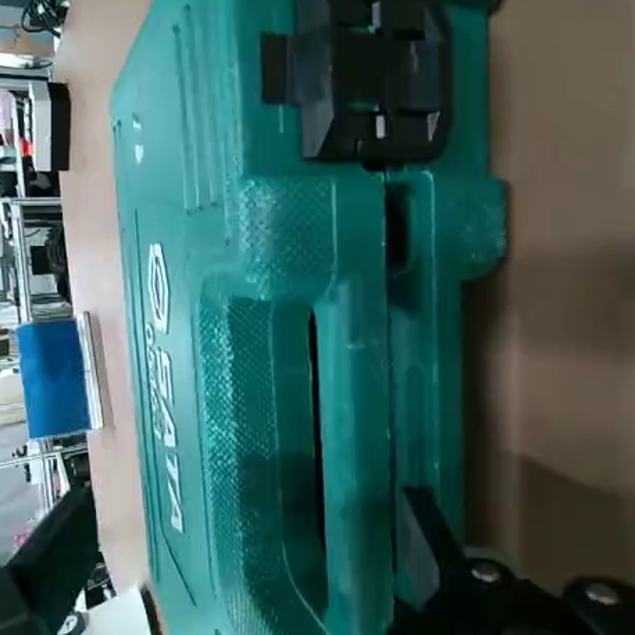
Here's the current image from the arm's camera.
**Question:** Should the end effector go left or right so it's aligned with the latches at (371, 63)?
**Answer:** right

